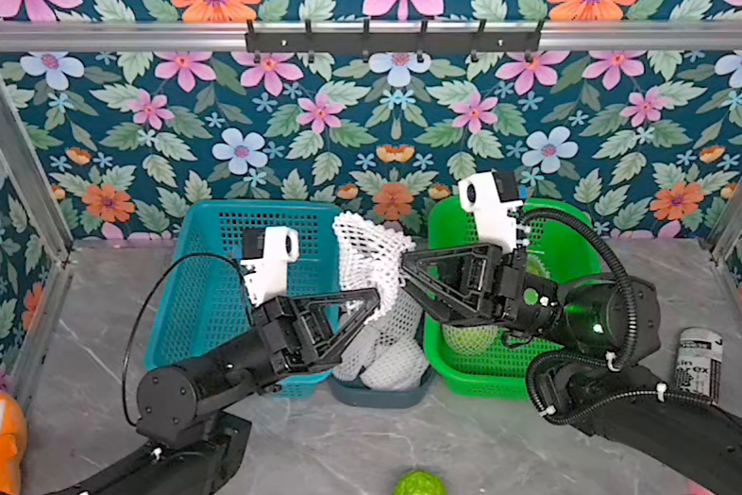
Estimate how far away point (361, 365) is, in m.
1.039
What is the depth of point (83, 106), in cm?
104.4
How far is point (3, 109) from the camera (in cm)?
103.0
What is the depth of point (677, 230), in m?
1.252
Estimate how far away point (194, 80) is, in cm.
101.5
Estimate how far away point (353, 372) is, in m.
1.026
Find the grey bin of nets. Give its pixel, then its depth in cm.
(345, 392), 101.1 cm
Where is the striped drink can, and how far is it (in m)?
(701, 349), 1.044 m
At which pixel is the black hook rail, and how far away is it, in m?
(310, 40), 0.940 m
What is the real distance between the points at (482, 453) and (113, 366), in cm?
57.0
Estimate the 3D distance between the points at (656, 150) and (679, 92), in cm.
11.0
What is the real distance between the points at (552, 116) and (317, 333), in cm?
64.8
